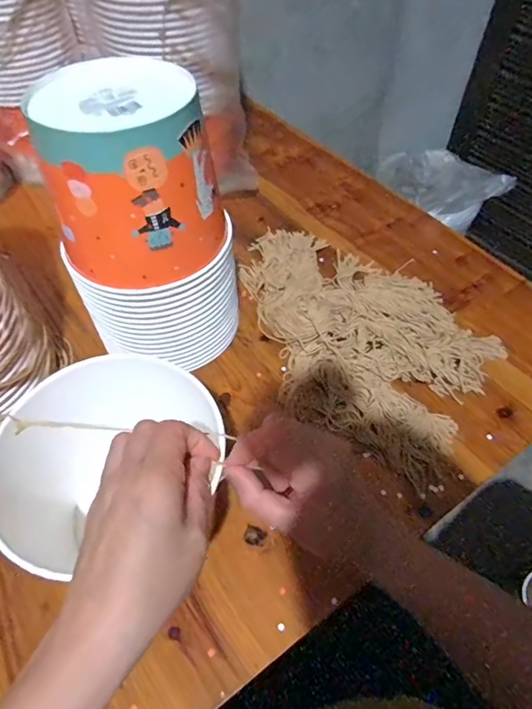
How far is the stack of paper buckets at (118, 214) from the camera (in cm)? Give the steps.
Edge pixels: (106, 57), (190, 371)
Real size: about 31.7 cm
Size in pixels = sqrt((190 - 106)^2 + (371 - 57)^2) = 325 px
Focal length: about 450 px
Depth = focal length * real size / size in pixels = 450 * 31.7 / 325 = 43.9 cm
